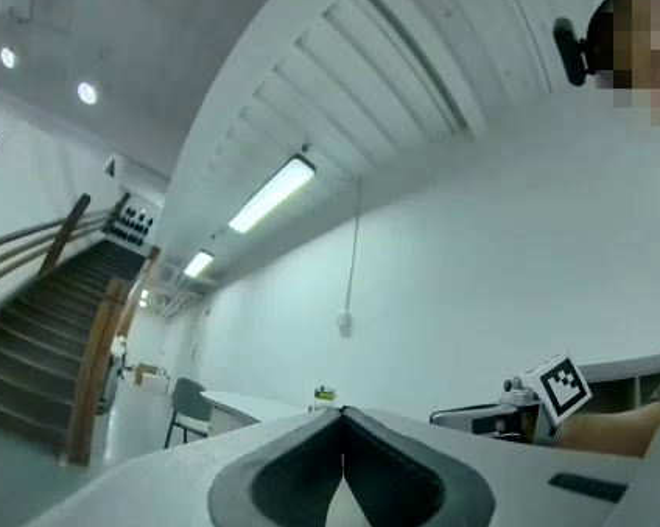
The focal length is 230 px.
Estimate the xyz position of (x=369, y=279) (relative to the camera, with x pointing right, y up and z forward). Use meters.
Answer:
(0.246, -0.094, 1.437)

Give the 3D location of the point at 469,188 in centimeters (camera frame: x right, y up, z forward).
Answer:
(76.8, 43.1, 118.7)

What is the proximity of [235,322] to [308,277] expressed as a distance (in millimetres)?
1406

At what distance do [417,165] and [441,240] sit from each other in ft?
2.323

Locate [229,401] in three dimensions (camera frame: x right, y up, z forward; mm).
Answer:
(-513, -689, 1009)

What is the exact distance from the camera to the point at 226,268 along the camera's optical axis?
13.505 ft

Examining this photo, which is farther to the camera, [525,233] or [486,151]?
[486,151]

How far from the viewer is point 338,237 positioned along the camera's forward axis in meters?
1.901

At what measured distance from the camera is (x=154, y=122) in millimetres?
4149

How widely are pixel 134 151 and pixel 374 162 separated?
641.9 centimetres

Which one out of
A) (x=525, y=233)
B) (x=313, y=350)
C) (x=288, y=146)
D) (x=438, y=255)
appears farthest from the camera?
(x=288, y=146)

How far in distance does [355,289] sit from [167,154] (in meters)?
6.068

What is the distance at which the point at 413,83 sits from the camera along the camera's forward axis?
1257mm

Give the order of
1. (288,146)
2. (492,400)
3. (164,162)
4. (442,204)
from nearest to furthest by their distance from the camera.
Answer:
(492,400)
(442,204)
(288,146)
(164,162)

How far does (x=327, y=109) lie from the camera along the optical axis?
5.027ft

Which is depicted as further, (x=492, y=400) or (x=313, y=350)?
(x=313, y=350)

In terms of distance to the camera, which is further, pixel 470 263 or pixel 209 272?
pixel 209 272

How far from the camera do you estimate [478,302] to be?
2.951ft

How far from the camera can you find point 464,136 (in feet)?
4.524

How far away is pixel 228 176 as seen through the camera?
2.204 metres

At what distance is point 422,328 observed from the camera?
1036 millimetres

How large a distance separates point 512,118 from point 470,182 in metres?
0.569

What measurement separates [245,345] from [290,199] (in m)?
1.590
